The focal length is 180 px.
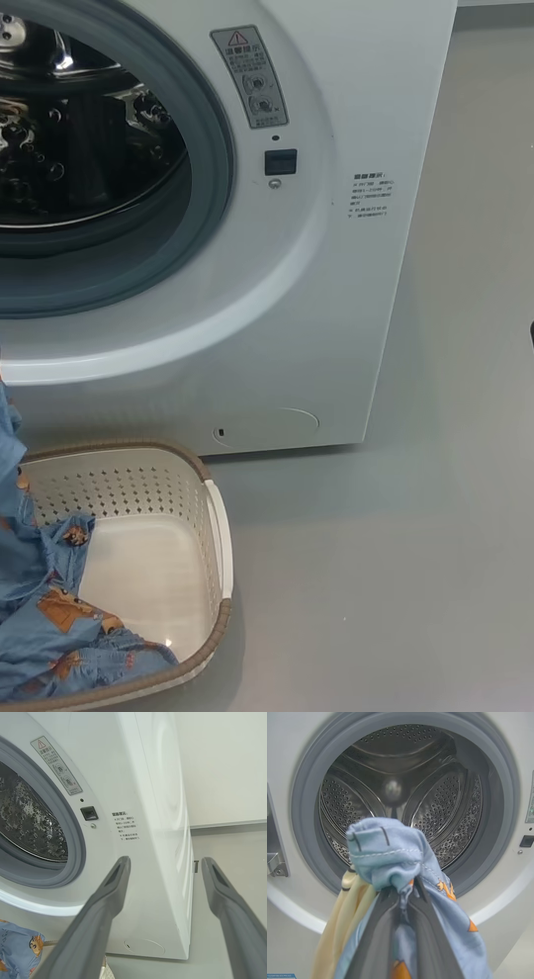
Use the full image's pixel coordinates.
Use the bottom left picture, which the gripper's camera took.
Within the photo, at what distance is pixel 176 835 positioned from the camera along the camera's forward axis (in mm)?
418

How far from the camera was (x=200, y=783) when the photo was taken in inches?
29.38

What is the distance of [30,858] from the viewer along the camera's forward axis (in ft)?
1.62

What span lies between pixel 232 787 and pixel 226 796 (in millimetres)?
42

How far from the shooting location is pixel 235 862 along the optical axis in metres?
0.72

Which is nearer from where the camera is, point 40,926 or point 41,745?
point 41,745

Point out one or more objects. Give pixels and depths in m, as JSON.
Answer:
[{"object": "white panel", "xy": [247, 767], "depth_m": 0.668}]

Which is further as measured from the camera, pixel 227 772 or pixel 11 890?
pixel 227 772

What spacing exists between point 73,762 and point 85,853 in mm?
160

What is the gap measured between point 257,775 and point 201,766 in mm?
232

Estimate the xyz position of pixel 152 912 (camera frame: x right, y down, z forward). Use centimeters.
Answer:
(3.7, 13.3, 36.3)

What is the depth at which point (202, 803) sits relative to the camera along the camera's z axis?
79.7 cm

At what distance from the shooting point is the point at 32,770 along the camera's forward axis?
264 millimetres

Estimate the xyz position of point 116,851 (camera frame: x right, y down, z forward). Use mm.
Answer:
(-27, 9, 288)

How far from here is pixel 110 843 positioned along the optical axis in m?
0.30

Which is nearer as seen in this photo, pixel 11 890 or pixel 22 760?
pixel 22 760

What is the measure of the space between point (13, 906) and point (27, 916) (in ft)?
0.14

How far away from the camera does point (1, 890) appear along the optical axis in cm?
49.0
